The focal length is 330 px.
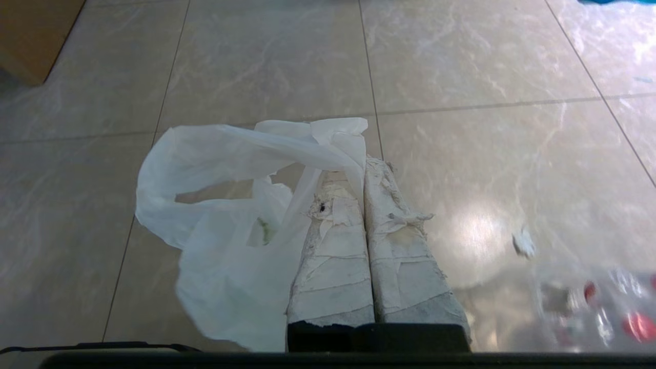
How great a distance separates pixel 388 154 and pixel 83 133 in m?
0.849

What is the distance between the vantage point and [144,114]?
94.7 cm

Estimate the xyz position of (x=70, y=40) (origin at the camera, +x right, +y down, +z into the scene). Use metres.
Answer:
(-0.890, -0.507, 1.130)

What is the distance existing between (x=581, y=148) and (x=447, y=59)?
429 millimetres

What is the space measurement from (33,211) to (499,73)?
129.0 cm

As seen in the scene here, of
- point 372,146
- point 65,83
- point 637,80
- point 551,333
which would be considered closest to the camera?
point 551,333

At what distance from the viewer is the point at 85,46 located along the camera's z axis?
3.646ft

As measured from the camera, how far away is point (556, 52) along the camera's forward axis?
969mm

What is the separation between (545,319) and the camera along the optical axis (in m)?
0.631

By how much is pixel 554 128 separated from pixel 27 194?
53.54 inches

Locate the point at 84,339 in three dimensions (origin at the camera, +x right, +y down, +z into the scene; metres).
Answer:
(-0.495, 0.307, 0.663)

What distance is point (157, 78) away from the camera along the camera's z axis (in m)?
1.017

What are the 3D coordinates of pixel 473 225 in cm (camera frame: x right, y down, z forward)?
(32.0, 8.6, 73.0)

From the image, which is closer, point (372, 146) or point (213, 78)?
point (372, 146)

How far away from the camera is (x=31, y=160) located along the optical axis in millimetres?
889

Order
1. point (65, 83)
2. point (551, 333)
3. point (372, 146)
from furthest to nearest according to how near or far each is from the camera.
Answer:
point (65, 83), point (372, 146), point (551, 333)

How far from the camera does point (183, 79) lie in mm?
1005

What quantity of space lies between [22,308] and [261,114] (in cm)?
68.8

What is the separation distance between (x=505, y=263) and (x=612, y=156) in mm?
415

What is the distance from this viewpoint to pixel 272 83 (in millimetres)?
975

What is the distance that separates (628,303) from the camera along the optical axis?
636 millimetres

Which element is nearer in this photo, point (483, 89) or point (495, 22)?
point (483, 89)

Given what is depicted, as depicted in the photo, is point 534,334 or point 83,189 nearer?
point 534,334
